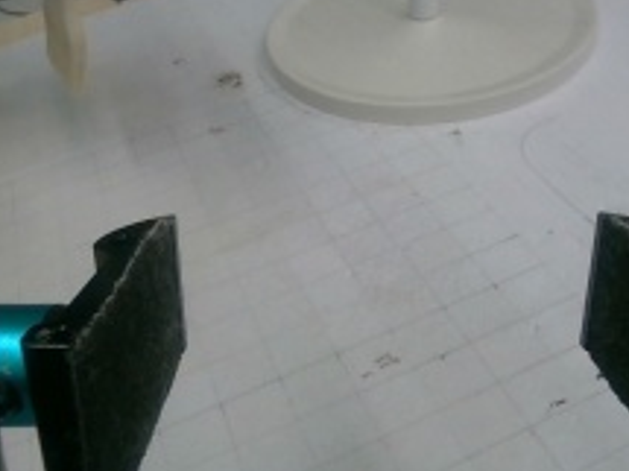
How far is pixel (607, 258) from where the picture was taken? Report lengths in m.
0.100

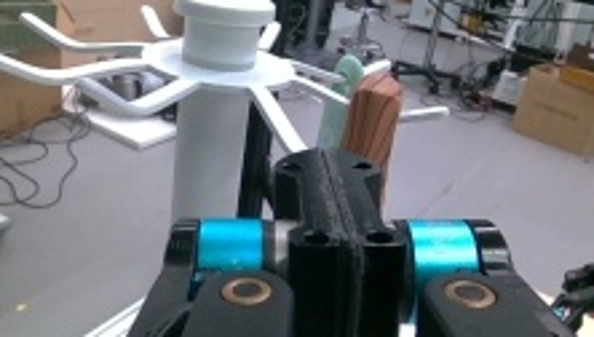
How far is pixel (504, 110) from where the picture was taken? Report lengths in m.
3.687

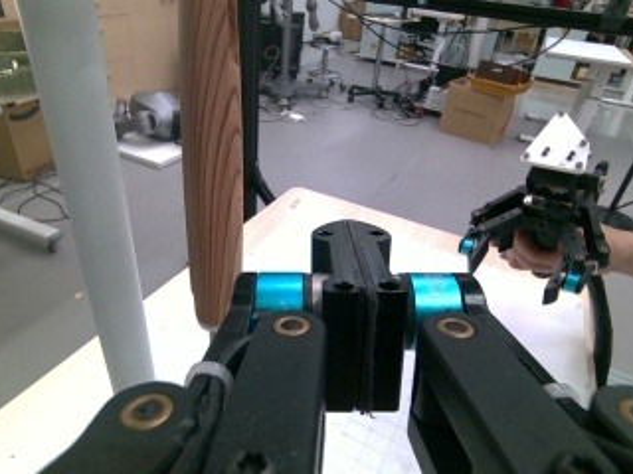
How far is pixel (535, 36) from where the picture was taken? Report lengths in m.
3.814

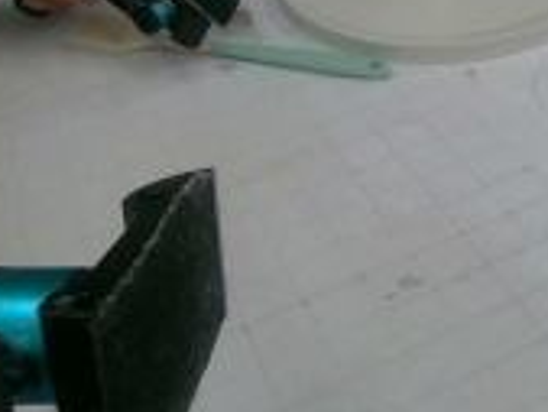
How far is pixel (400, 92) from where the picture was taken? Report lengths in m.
0.361

